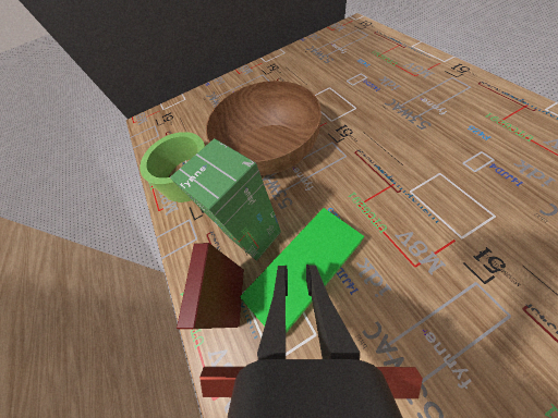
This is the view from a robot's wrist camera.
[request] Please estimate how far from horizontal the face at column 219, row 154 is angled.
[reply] 0°
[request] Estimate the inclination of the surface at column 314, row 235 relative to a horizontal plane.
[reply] 0°
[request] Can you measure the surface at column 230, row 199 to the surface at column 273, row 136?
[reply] 8.8 in
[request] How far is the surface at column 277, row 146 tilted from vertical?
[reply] 90°
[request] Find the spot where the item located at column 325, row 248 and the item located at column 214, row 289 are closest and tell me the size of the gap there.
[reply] 0.2 in
